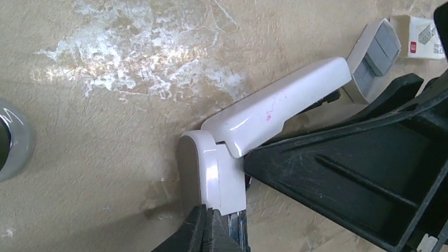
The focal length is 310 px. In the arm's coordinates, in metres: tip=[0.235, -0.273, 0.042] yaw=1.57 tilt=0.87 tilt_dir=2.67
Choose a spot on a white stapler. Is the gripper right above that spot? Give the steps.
White stapler: at (274, 115)
Going straight down, the gripper lands at: (182, 203)
Error right in the picture ~ 0.040 m
Error up in the picture ~ 0.050 m
Picture right, in the arm's axes = (cos(yaw), sin(yaw)) = (cos(1.57), sin(1.57)) = (0.001, 1.000)
Picture up, in the arm's axes = (-sin(yaw), cos(yaw)) = (-1.000, 0.001)
Move = error right * picture right + error up * picture up = 0.040 * (0.001, 1.000) + 0.050 * (-1.000, 0.001) = (-0.050, 0.040) m
New position = tip + move = (0.235, -0.273) + (-0.050, 0.040) = (0.185, -0.233) m
Length of the move = sqrt((-0.050)**2 + 0.040**2) = 0.064 m
Lined up (within 0.02 m)? 0.064 >= 0.02, so no
